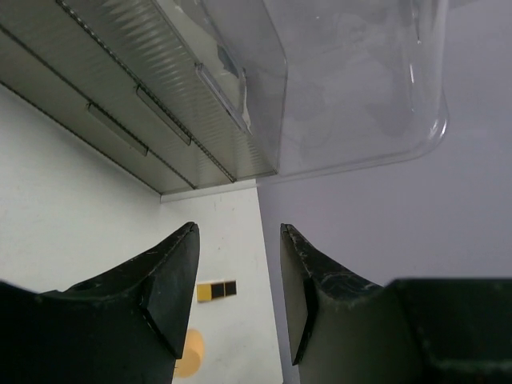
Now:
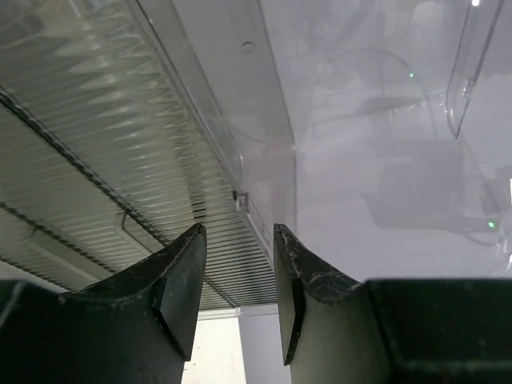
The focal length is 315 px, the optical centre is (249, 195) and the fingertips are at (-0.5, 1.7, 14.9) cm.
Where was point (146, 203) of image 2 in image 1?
[150, 78]
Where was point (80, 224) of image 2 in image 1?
[113, 97]
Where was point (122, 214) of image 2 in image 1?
[136, 87]
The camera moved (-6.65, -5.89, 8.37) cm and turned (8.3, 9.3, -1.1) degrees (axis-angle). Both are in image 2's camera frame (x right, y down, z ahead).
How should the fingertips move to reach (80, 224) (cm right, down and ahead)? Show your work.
In image 1: (113, 97)
Lens distortion: small
Corrected for the turn = (113, 97) rotated by (-8.3, -9.3, 1.1) degrees = (55, 136)
Parallax in y = 136 - 224 = -88 px
Pixels from centre = 136 - 195 = -59 px
Depth = (focal length × move down - pixels from centre × move ahead) / parallax = (315 × (-5.89) - (-59) × 8.37) / (-88) = (-1855.35 - (-493.83)) / (-88) = -1361.52 / (-88) = 15.5 cm
Right of the camera = (x - centre x) × depth / focal length = (80 - 249) × 15.5 / 315 = -8.3 cm
Down from the camera = (y - centre y) × depth / focal length = (224 - 195) × 15.5 / 315 = 1.4 cm
From the fingertips = (right, down, depth) - fingertips = (-8.3, 1.4, 15.5) - (-0.5, 1.7, 14.9) = (-7.8, -0.3, 0.6) cm
Between the fingers? no
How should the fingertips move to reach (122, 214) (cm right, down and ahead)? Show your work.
In image 1: (136, 87)
Lens distortion: small
Corrected for the turn = (136, 87) rotated by (-8.3, -9.3, 1.1) degrees = (82, 127)
Parallax in y = 127 - 214 = -87 px
Pixels from centre = 127 - 195 = -68 px
Depth = (focal length × move down - pixels from centre × move ahead) / parallax = (315 × (-5.89) - (-68) × 8.37) / (-87) = (-1855.35 - (-569.16)) / (-87) = -1286.19 / (-87) = 14.8 cm
Right of the camera = (x - centre x) × depth / focal length = (122 - 249) × 14.8 / 315 = -6.0 cm
Down from the camera = (y - centre y) × depth / focal length = (214 - 195) × 14.8 / 315 = 0.9 cm
From the fingertips = (right, down, depth) - fingertips = (-6.0, 0.9, 14.8) - (-0.5, 1.7, 14.9) = (-5.5, -0.8, -0.1) cm
Between the fingers? no
